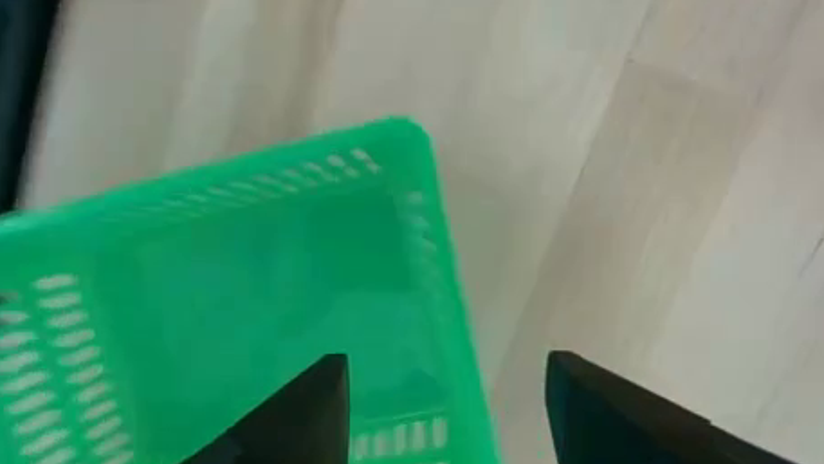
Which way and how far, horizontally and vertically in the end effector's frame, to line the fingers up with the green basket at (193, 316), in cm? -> 8.4 centimeters to the left / 3.1 centimeters down.
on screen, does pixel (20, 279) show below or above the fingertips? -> Above.
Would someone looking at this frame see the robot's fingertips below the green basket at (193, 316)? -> Yes.
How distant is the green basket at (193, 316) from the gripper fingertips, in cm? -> 13.8 centimeters.
